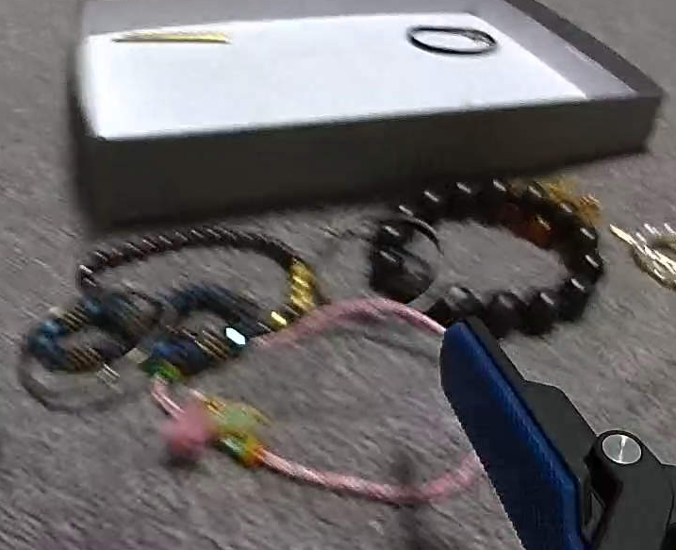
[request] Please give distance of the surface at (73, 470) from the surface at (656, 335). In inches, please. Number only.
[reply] 7.4
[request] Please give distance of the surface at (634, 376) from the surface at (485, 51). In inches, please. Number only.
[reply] 9.8
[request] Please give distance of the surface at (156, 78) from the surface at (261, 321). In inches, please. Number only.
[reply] 6.6
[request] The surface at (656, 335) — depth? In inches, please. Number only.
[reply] 7.4
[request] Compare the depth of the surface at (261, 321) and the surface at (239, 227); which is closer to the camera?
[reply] surface at (261, 321)
